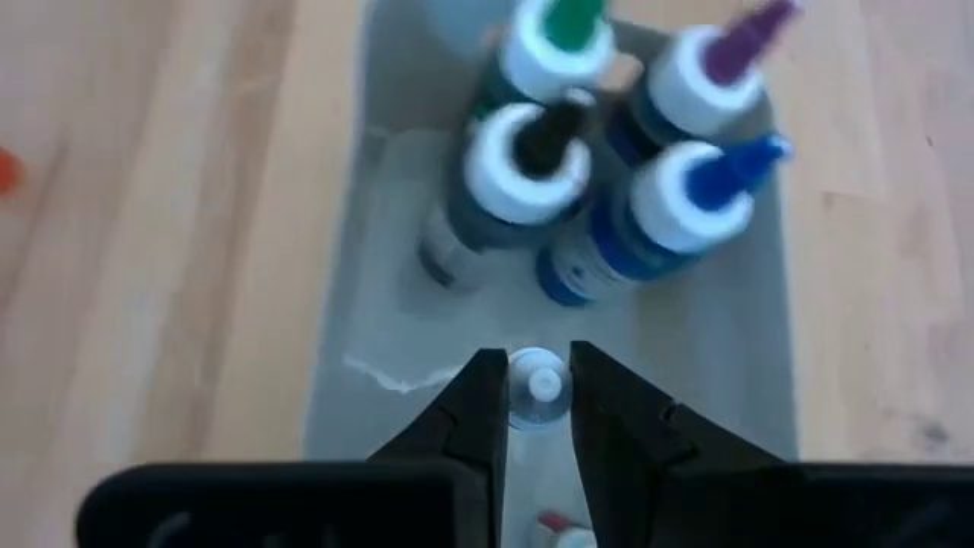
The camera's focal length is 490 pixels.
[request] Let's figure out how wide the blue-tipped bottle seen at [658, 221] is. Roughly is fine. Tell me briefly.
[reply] Measured across, the blue-tipped bottle seen at [658, 221] comes to 1 inch.
